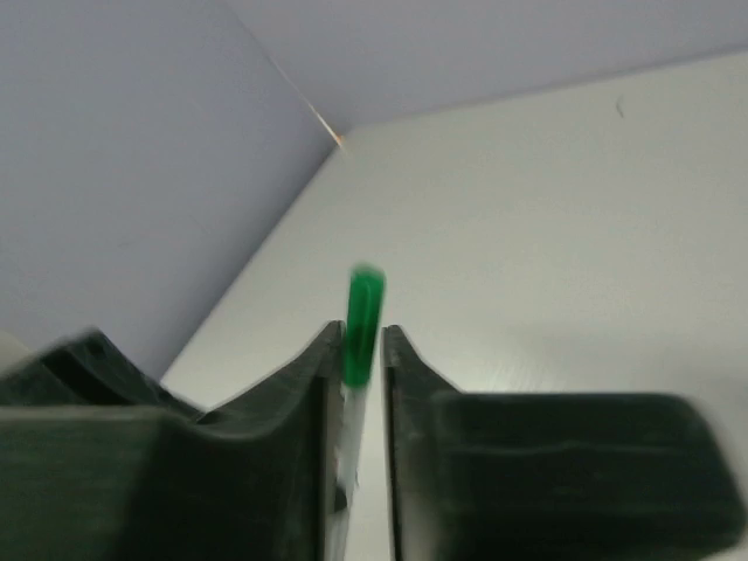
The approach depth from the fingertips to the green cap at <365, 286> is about 1 cm.
